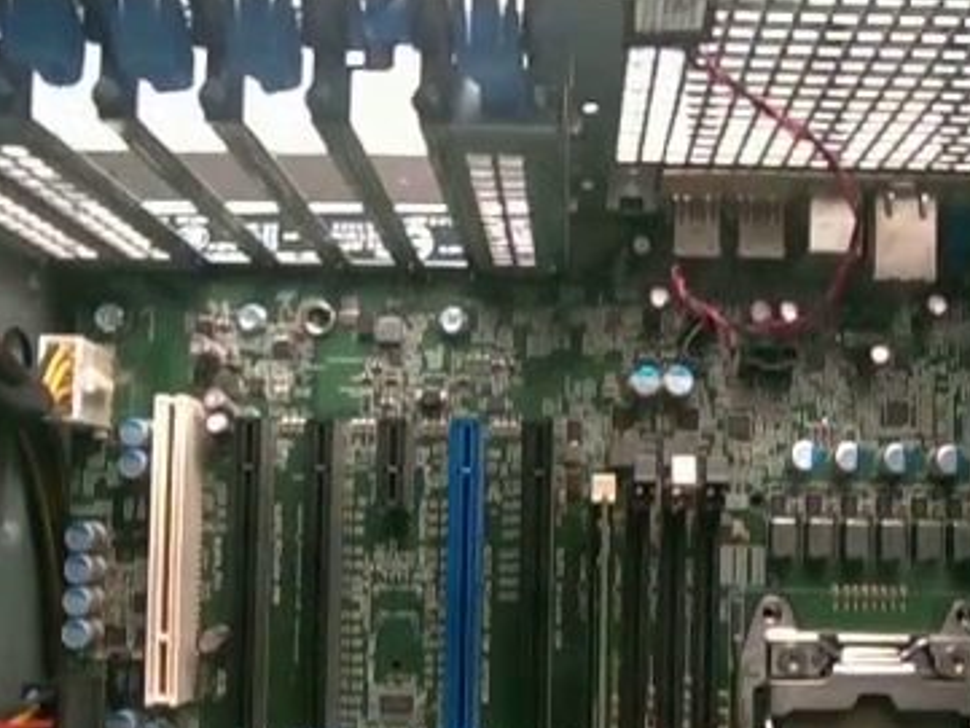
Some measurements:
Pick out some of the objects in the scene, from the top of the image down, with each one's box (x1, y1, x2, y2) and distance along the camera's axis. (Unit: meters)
1. multicolored cable bundle: [40, 344, 75, 408]; 0.280 m
2. white expansion slot: [145, 395, 204, 707]; 0.294 m

